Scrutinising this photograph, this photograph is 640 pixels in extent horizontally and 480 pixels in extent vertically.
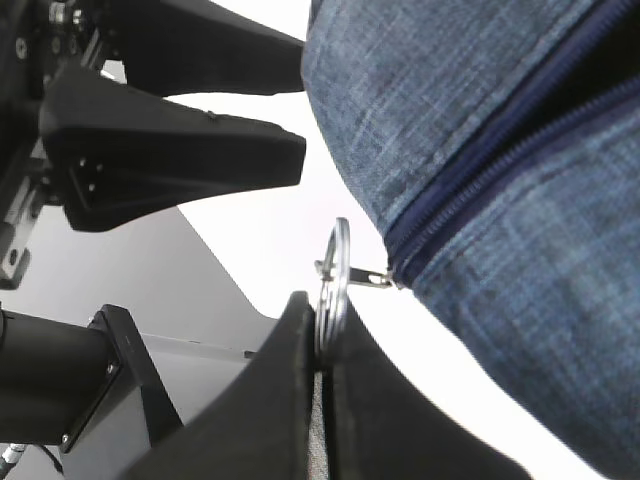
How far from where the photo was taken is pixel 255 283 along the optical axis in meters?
0.40

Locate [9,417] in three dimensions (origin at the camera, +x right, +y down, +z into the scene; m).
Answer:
(-0.239, 0.149, 0.377)

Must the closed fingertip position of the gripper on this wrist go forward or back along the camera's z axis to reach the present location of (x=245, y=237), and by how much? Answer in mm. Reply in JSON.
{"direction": "forward", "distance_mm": 312}

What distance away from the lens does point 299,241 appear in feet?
1.26

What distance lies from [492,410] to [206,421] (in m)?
0.22

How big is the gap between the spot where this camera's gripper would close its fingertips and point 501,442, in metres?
0.17

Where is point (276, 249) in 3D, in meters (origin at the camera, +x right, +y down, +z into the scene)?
(-0.038, 0.022, 0.399)

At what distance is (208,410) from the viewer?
0.07 meters

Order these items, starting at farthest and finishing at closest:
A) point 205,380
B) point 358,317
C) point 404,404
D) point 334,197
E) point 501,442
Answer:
point 205,380, point 334,197, point 501,442, point 358,317, point 404,404

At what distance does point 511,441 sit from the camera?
0.24 m

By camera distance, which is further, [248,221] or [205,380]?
[205,380]

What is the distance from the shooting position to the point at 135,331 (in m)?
0.46

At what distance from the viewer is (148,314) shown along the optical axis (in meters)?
0.95

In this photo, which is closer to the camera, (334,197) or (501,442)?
(501,442)

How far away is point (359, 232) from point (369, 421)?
0.907 feet

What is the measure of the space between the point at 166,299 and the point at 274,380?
94.0 cm

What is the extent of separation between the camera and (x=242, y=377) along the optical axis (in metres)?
0.08

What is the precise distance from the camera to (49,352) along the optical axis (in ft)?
1.29

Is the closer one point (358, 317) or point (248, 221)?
point (358, 317)

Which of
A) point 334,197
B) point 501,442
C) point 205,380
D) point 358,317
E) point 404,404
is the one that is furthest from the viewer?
point 205,380

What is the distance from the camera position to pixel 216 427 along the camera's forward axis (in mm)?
66

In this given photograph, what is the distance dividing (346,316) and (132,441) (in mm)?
347

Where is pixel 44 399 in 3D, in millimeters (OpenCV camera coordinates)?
(-219, 140, 390)

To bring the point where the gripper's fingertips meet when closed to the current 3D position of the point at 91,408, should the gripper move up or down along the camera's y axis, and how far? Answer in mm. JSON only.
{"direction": "down", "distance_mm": 132}

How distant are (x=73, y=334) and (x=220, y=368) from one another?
2.434 feet

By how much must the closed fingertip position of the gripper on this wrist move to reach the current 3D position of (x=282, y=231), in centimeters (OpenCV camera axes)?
(-3.2, -1.8, 28.0)
